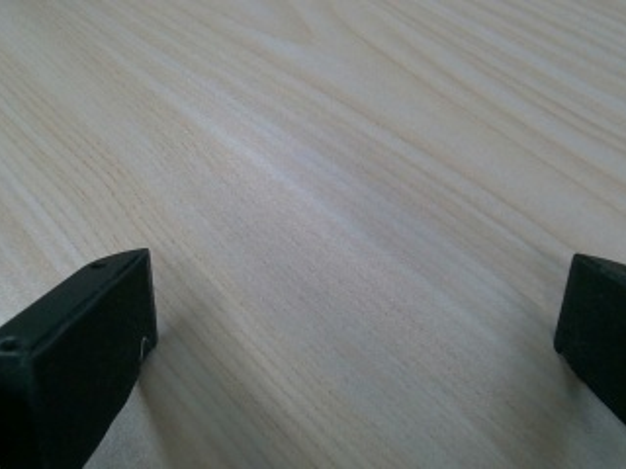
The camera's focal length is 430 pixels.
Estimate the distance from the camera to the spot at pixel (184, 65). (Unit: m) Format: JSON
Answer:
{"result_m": 0.139}
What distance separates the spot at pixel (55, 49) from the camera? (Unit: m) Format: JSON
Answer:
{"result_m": 0.144}
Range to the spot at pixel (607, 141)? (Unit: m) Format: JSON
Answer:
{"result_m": 0.124}
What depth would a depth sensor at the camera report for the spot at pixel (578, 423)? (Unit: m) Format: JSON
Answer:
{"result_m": 0.090}
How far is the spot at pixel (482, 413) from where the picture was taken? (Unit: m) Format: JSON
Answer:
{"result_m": 0.090}
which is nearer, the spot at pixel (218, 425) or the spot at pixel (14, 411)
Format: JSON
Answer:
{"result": "spot at pixel (14, 411)"}
